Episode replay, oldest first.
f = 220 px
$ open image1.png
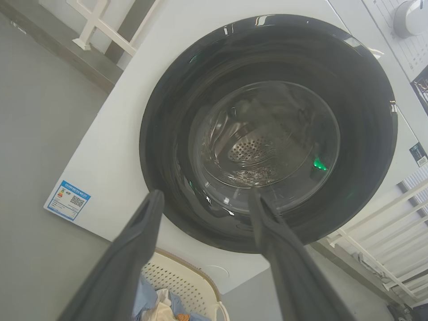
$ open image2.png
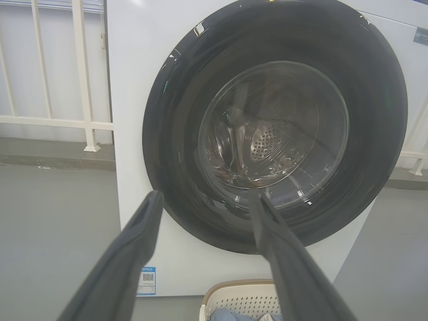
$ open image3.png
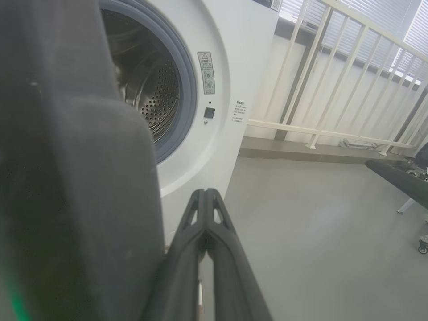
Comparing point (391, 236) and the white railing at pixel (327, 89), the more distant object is the white railing at pixel (327, 89).
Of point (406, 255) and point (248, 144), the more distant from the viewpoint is point (248, 144).
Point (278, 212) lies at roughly 40.4 inches from the camera.
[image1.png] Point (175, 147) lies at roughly 16.4 inches from the camera.
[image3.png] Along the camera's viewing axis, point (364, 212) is 48.0 inches out.
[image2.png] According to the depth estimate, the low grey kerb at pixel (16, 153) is 44.5 inches from the camera.
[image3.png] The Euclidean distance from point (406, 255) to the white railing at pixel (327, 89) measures 46.4 inches.
